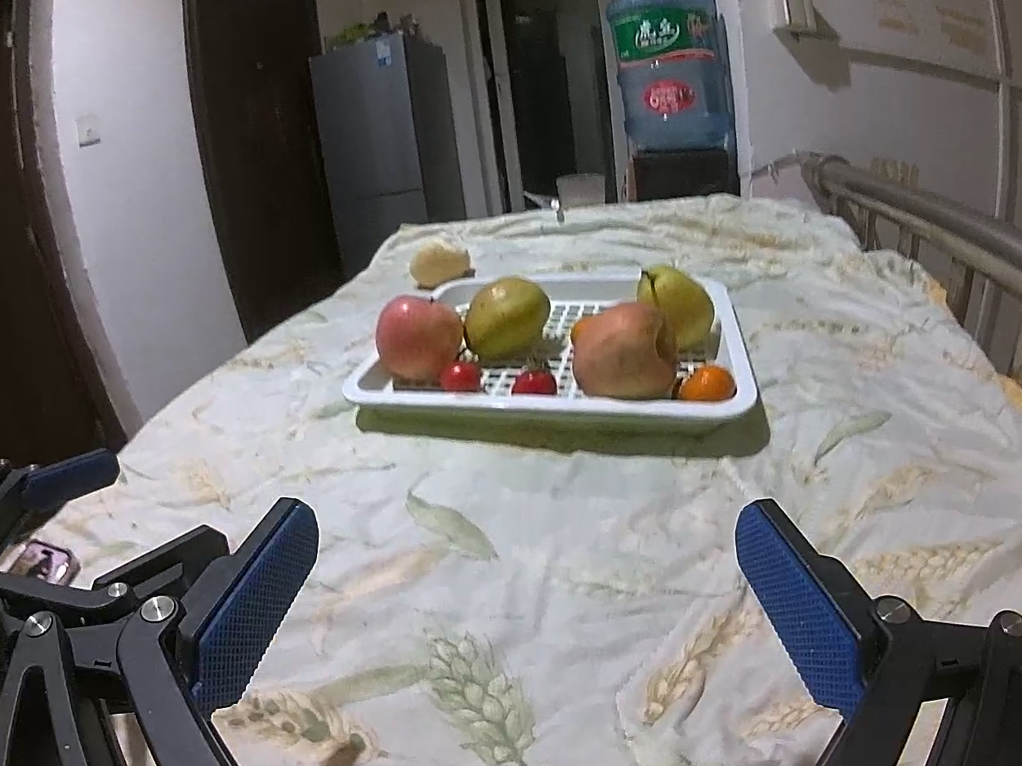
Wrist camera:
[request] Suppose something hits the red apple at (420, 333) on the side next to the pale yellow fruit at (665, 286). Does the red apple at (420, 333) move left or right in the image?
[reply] left
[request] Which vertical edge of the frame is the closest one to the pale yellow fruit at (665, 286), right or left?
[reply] right
